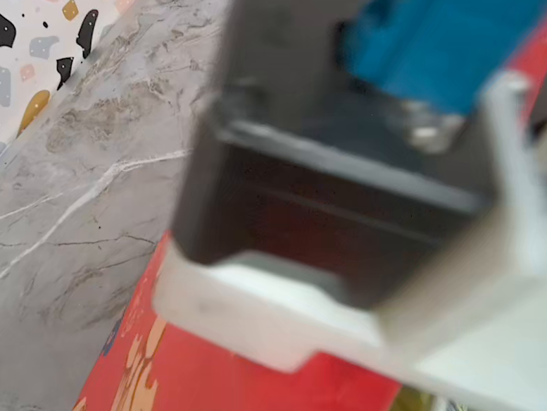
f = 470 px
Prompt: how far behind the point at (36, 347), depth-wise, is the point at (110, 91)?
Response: Along the optical axis, the point at (110, 91) lies beyond the point at (36, 347) by 12.9 cm.

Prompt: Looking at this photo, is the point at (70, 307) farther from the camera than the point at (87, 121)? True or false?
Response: false

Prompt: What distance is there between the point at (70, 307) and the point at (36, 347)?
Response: The point at (70, 307) and the point at (36, 347) sit about 3.6 cm from each other.

